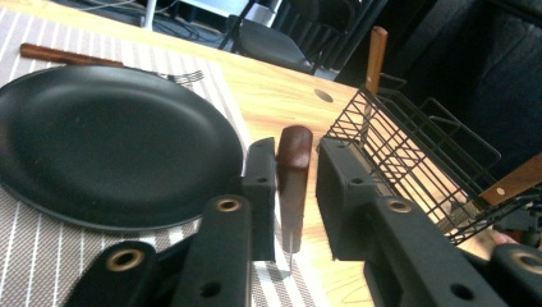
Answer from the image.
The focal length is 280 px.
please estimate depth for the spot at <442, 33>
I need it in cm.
138.3
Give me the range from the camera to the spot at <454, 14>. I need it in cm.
134.2
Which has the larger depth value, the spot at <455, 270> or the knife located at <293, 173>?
knife located at <293, 173>
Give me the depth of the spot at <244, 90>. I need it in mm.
471
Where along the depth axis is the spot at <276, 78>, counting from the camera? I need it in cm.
56.8
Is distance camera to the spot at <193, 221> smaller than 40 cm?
yes
